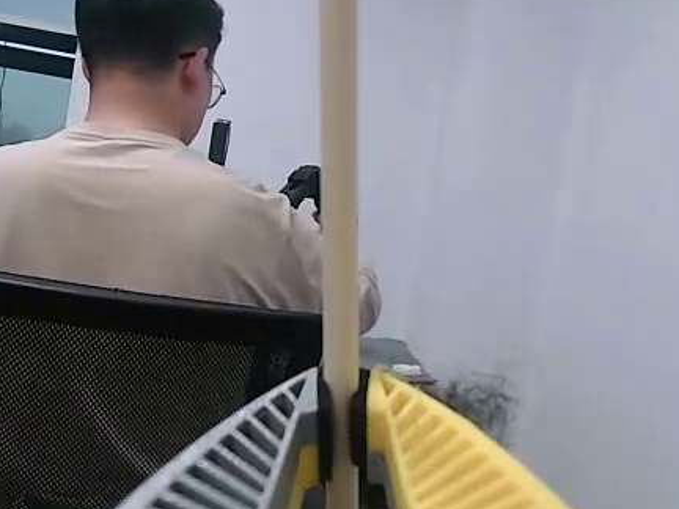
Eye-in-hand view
what depth is the spot at (219, 321) at
24 in

How far does the spot at (60, 3) lie from the point of view of this shot?
96 in

hey which is further back, the spot at (385, 159) or the spot at (351, 393)
The spot at (385, 159)

What's the additional depth of the spot at (382, 69) compared with the spot at (186, 358)?
56 in

Looking at this photo, what's the depth of the spot at (245, 333)?
24 in

